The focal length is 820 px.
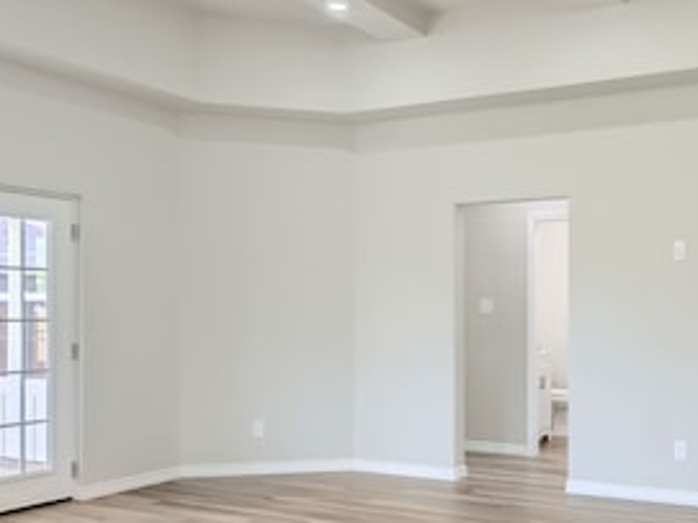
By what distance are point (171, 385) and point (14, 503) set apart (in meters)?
1.39

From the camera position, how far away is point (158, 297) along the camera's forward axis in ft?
21.4

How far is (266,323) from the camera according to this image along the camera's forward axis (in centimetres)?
672

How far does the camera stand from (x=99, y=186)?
616cm

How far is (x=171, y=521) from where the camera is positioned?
207 inches

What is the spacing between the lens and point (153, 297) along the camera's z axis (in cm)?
648

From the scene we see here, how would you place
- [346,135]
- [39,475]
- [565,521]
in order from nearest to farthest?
[565,521] → [39,475] → [346,135]

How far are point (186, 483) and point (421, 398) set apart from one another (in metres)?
1.90

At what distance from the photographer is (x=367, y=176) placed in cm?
687

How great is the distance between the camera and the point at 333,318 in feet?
22.4

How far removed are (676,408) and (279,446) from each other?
315cm

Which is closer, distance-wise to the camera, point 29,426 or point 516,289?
point 29,426

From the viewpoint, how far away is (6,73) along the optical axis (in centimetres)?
566

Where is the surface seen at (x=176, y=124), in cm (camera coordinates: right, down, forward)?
(-130, -105, 672)

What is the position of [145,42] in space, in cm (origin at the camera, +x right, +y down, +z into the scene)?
(-136, -149, 602)

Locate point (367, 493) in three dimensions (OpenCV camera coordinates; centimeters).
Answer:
(15, 169, 589)

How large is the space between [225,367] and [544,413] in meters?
3.56

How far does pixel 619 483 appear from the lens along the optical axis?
5.51m

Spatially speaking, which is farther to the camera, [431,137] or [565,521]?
[431,137]

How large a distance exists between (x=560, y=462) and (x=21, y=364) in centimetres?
439

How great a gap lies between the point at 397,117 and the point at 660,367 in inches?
112

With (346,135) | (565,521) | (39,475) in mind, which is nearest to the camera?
(565,521)
